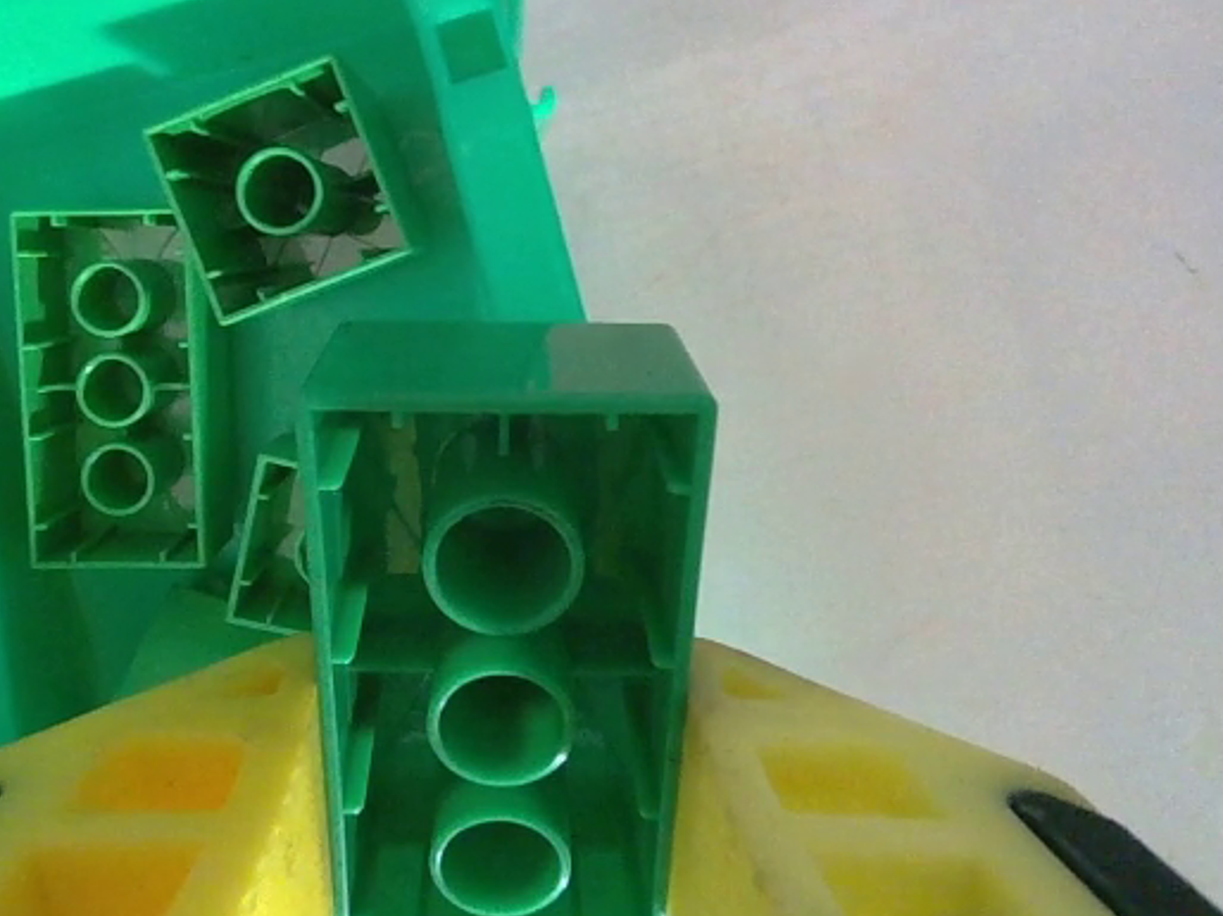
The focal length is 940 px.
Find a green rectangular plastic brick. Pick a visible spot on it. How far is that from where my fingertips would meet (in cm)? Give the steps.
Where the fingertips would meet: at (503, 686), depth ≈ 9.4 cm
Green rectangular plastic brick: at (507, 477), depth ≈ 7.9 cm
Forward = object depth - fingertip depth = 7.9 - 9.4 = -1.5 cm
Right of the fingertips ≈ 0.0 cm
Down from the fingertips ≈ -2.3 cm
Distance = √(forward² + right² + down²) = √((-1.5)² + 0.0² + (-2.3)²) = 2.7 cm
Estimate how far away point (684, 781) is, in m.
0.073
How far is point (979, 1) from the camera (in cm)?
17.6
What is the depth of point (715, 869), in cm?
6.4
